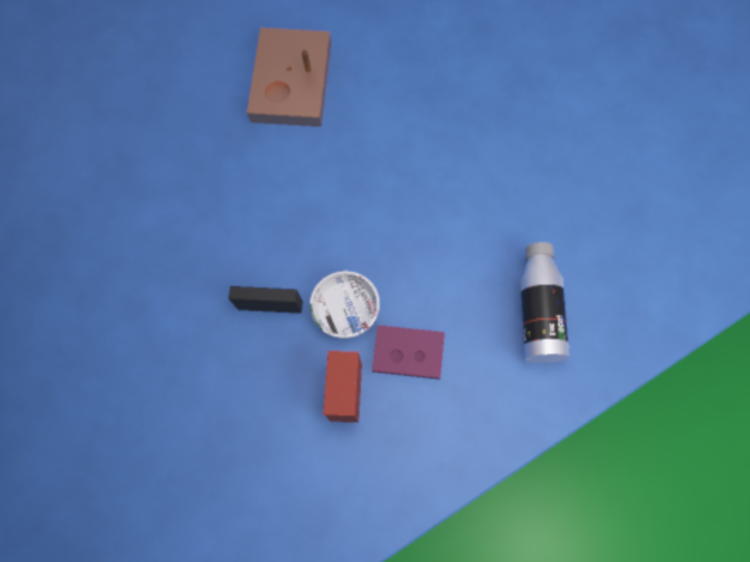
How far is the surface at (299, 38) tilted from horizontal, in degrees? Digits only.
0
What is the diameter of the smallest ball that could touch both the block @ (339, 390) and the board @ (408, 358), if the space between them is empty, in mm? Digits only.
11
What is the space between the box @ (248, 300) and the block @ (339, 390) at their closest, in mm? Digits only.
68
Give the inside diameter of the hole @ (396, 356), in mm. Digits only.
15
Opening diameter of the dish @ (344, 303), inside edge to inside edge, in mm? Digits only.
70
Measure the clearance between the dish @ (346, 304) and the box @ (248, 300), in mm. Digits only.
11
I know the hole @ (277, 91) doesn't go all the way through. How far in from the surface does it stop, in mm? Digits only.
9
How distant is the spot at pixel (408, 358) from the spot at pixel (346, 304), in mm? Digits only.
93
